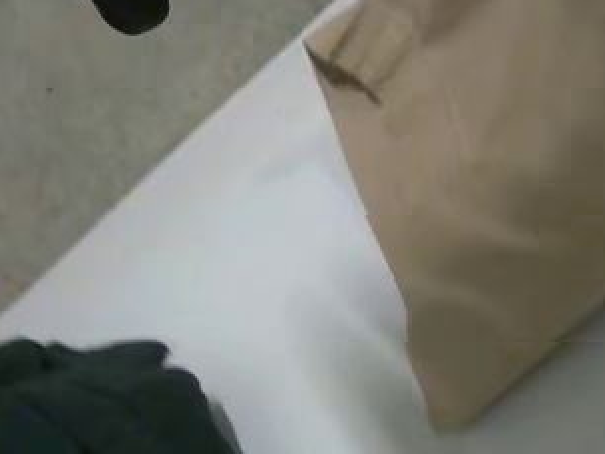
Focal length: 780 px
Question: Which object, the point at (412, 375) or the point at (200, 269), has more distance to the camera?
Answer: point at (200, 269)

Question: I'd like to know which is nearer the camera: the point at (337, 417) or the point at (164, 162).
Answer: point at (337, 417)

Question: How far does the point at (60, 321) lie from the point of view of this shot (cm)? Just the number.
Answer: 52.9

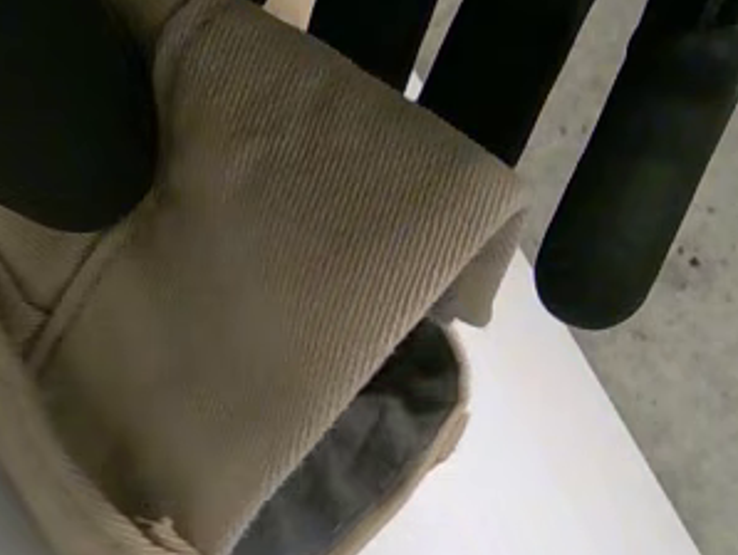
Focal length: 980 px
Question: Which object, the point at (476, 407) or the point at (664, 484), has more distance to the camera?
Answer: point at (664, 484)

Question: I'd like to know which is nearer the camera: the point at (585, 551) or the point at (590, 390).
Answer: point at (585, 551)

Question: How far does the point at (6, 474) lie from the point of view of this shot (cm)? Just the number.
Answer: 15.7

